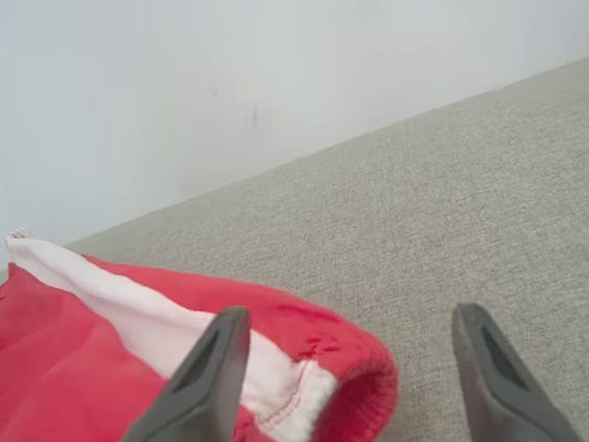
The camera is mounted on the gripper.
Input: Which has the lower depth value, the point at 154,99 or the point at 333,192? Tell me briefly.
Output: It looks like the point at 333,192 is nearer.
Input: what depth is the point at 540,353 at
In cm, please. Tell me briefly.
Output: About 14.7 centimetres from the camera.
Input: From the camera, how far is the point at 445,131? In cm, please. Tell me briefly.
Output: Approximately 31.8 centimetres.
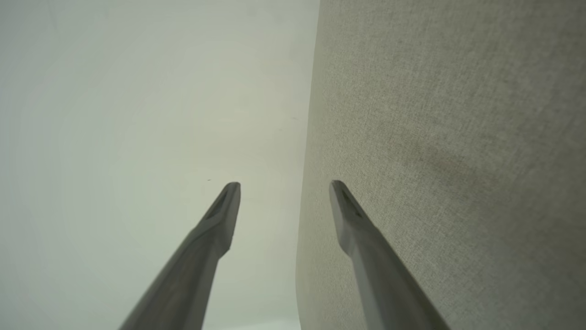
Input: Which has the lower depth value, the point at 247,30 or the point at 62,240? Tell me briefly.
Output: It looks like the point at 247,30 is nearer.
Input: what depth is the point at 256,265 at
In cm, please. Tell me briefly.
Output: About 94.5 centimetres from the camera.
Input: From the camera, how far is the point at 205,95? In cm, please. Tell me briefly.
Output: Approximately 54.9 centimetres.
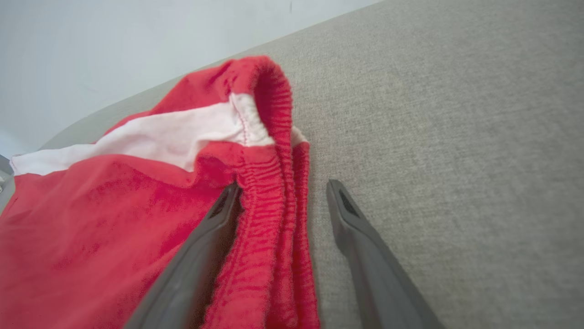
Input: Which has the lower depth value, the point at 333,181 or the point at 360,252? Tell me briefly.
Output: It looks like the point at 360,252 is nearer.
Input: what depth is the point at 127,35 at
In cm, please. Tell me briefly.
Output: About 47.8 centimetres from the camera.
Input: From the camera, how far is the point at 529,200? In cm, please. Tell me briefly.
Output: Approximately 7.3 centimetres.
